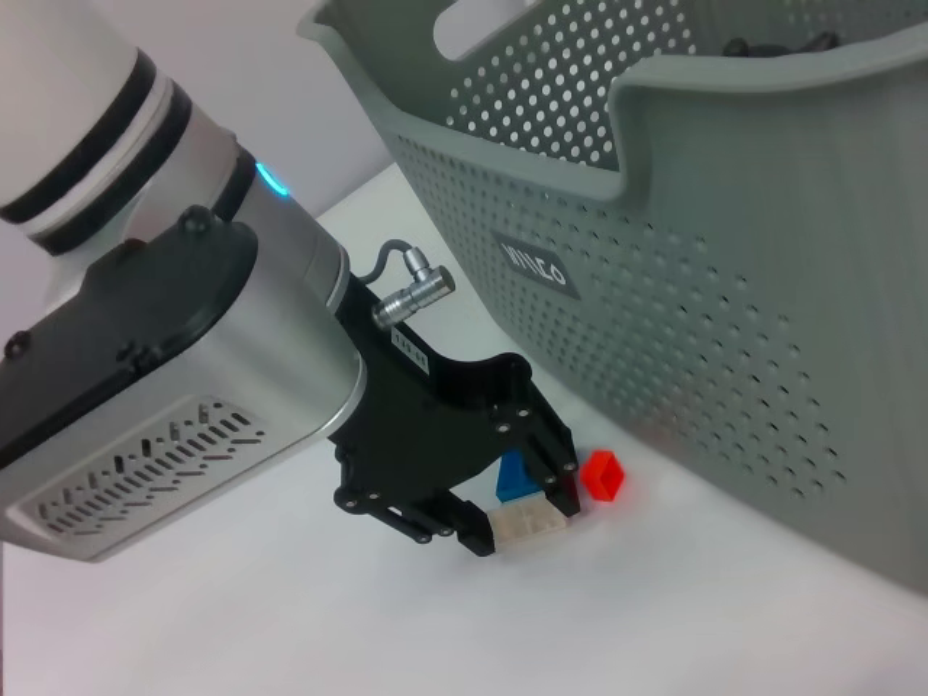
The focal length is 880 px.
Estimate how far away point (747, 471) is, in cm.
30.2
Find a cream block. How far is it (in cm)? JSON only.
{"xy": [531, 527], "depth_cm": 37.1}
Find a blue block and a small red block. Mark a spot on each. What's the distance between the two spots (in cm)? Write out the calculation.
Blue block: at (515, 476), depth ~ 39.0 cm
Small red block: at (602, 471), depth ~ 36.2 cm
Difference in the image plane ~ 3.5 cm
Depth difference = 39.0 - 36.2 = 2.8 cm
Distance = sqrt(difference in the image plane**2 + depth difference**2) = sqrt(3.5**2 + 2.8**2) = 4.5 cm
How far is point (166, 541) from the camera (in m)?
0.50
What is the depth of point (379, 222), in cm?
68.7
